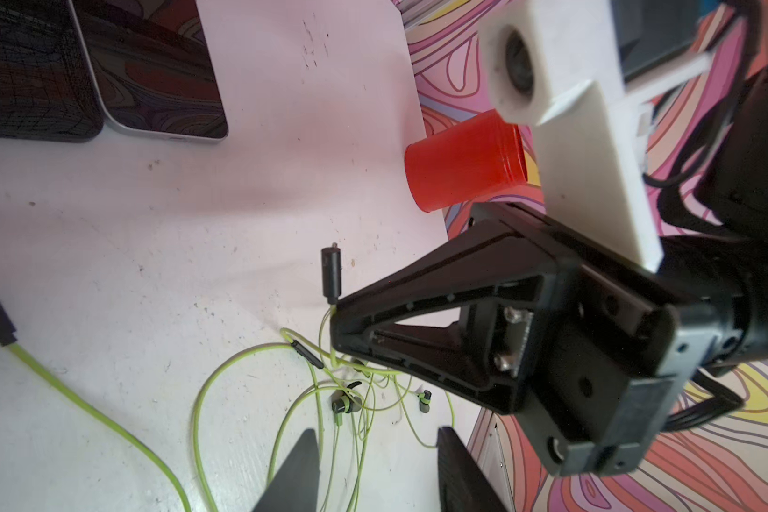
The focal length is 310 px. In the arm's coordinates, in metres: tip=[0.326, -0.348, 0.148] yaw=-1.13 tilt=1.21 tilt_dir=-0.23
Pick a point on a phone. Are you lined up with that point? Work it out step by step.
Phone: pixel (140, 33)
Where the gripper would land if lowered straight down: (159, 425)
Error right in the picture ≈ -0.057 m
Error up in the picture ≈ 0.194 m
Picture right, in the arm's axes = (cos(yaw), sin(yaw)) = (cos(-1.13), sin(-1.13)) = (0.427, -0.904)
Picture up, in the arm's axes = (-sin(yaw), cos(yaw)) = (0.904, 0.427)
Move = error right * picture right + error up * picture up = -0.057 * (0.427, -0.904) + 0.194 * (0.904, 0.427) = (0.151, 0.134) m
Target = tip + move = (0.326, -0.348) + (0.151, 0.134) = (0.477, -0.214) m
Length of the move = sqrt(0.151^2 + 0.134^2) = 0.202 m
Lined up (within 0.02 m)? 0.202 >= 0.02, so no
